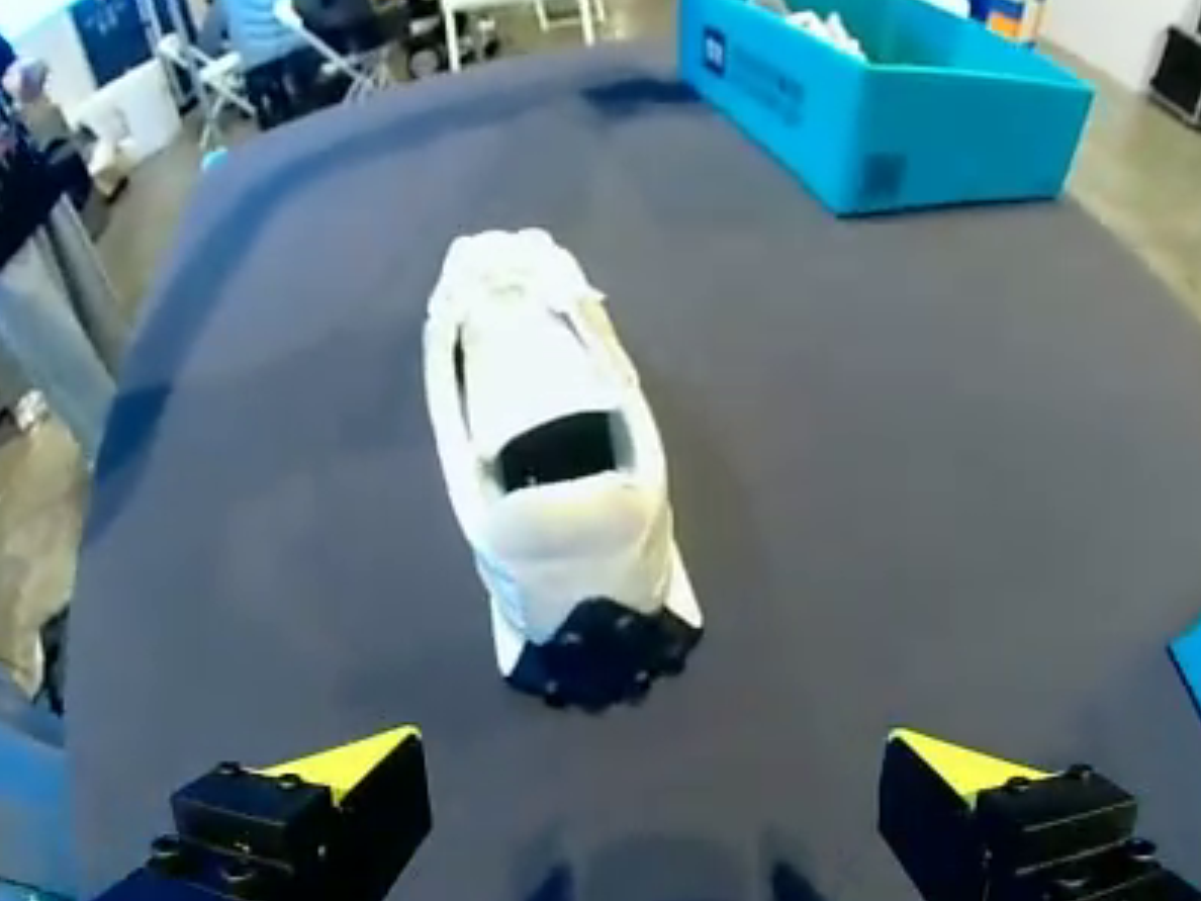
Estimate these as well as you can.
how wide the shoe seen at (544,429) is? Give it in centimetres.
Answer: Looks like 8.3 centimetres.
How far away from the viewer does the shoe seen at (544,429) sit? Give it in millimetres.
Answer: The depth is 262 millimetres.
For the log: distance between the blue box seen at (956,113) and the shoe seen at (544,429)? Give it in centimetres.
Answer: Looks like 43.8 centimetres.
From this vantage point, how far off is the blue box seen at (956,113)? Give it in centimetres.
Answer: Close to 40.8 centimetres.
